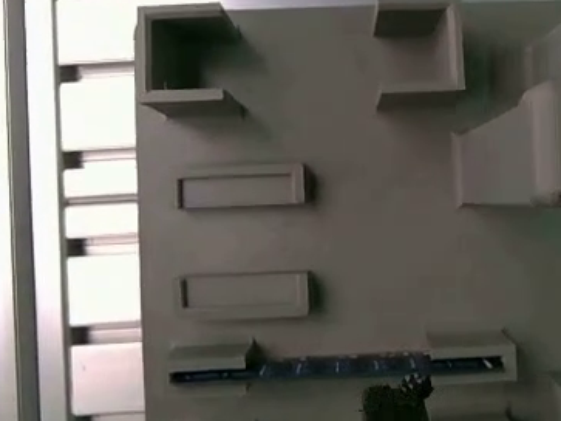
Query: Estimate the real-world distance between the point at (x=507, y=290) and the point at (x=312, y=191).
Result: 97 mm
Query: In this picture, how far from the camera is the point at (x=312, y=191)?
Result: 272 mm
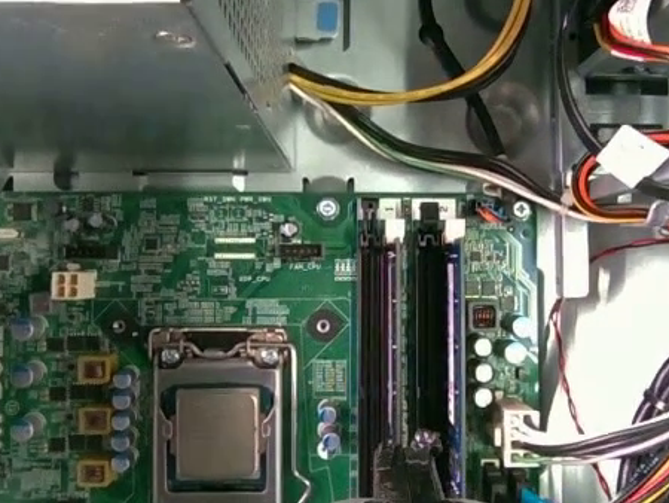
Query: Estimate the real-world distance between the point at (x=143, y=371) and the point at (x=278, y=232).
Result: 70 mm
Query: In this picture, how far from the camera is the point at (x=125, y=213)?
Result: 222 mm
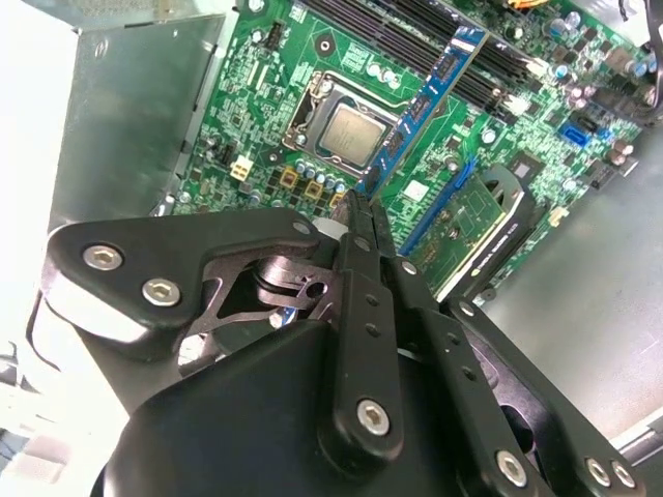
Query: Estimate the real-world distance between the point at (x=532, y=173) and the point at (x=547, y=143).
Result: 20 mm
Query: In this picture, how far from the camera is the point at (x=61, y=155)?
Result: 125 mm
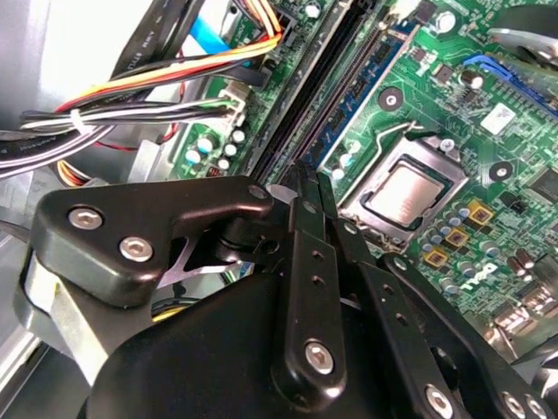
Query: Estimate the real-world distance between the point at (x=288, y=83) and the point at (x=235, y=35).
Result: 33 mm
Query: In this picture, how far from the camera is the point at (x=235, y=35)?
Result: 164 mm
